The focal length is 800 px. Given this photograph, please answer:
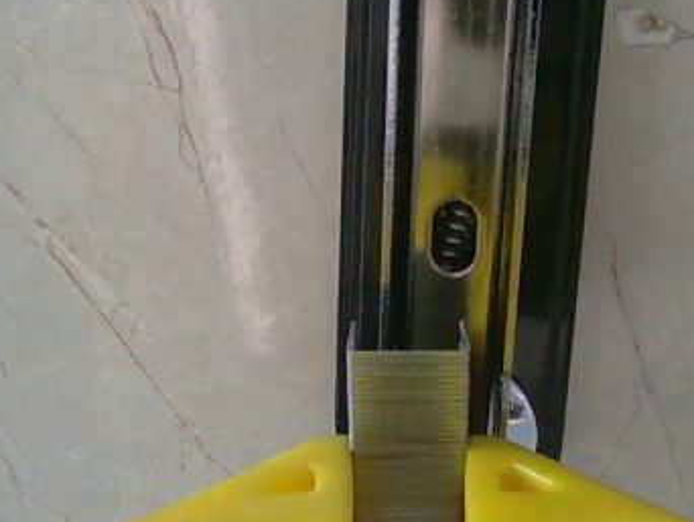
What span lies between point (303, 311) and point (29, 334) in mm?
52

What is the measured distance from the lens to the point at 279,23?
0.380 feet

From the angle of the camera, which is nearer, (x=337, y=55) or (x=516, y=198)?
(x=516, y=198)

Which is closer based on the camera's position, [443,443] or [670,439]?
[443,443]

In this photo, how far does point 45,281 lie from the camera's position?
0.14 metres

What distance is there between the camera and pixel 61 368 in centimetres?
15.1

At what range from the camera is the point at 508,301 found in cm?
9.3

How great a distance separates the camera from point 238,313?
0.14 m

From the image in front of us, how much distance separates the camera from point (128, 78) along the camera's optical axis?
125 mm

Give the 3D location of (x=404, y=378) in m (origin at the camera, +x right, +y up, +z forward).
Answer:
(0.006, -0.012, 0.084)

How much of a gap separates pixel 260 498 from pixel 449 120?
0.139 ft

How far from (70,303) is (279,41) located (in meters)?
0.06

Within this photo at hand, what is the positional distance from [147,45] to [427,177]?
0.06 metres

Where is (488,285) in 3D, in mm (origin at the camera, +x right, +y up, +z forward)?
(16, -3, 92)

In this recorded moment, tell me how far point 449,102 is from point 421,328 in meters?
0.03

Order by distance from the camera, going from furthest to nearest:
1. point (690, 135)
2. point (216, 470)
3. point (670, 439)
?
1. point (216, 470)
2. point (670, 439)
3. point (690, 135)

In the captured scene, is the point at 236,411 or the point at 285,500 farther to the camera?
the point at 236,411

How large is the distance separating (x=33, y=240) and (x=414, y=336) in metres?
0.08

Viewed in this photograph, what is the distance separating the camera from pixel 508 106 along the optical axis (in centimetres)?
8.4

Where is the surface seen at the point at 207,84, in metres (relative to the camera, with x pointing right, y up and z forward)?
(-0.021, 0.027, 0.122)

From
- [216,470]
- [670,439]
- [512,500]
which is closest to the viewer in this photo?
[512,500]

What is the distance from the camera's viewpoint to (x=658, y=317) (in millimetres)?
121

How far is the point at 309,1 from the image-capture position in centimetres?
11.3
